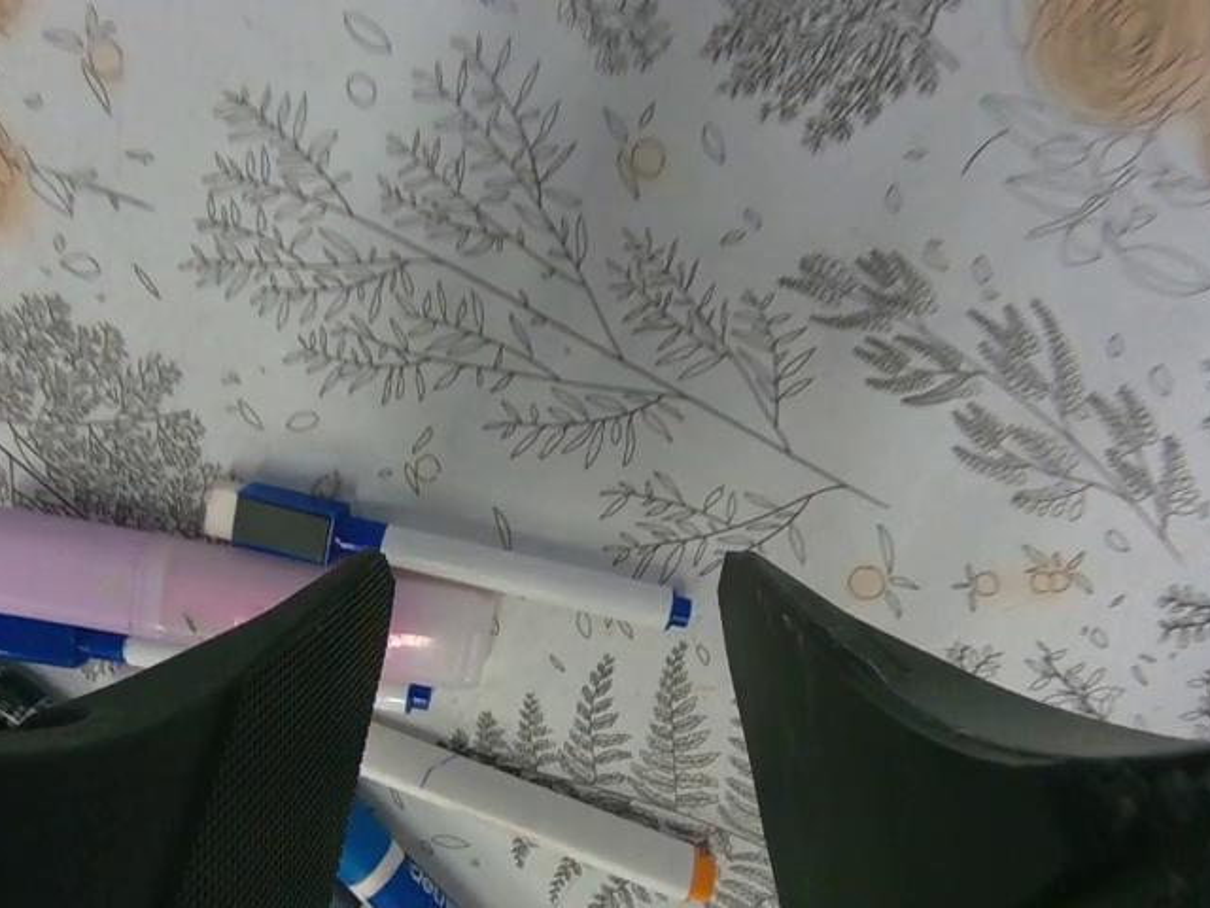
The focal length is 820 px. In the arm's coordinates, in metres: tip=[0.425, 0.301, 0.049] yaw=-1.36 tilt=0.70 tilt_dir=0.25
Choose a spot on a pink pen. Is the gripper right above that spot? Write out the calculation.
Pink pen: pixel (53, 568)
Going straight down, the gripper lands at: (563, 513)
Error right in the picture: about -0.110 m
Error up in the picture: about -0.008 m
Picture right, in the arm's axes = (cos(yaw), sin(yaw)) = (cos(-1.36), sin(-1.36)) = (0.209, -0.978)
Picture up, in the arm's axes = (-sin(yaw), cos(yaw)) = (0.978, 0.209)
Move = error right * picture right + error up * picture up = -0.110 * (0.209, -0.978) + (-0.008) * (0.978, 0.209) = (-0.031, 0.106) m
New position = tip + move = (0.425, 0.301) + (-0.031, 0.106) = (0.394, 0.407) m
Length of the move = sqrt((-0.031)^2 + 0.106^2) = 0.110 m
Lined up (within 0.02 m)? 0.110 >= 0.02, so no
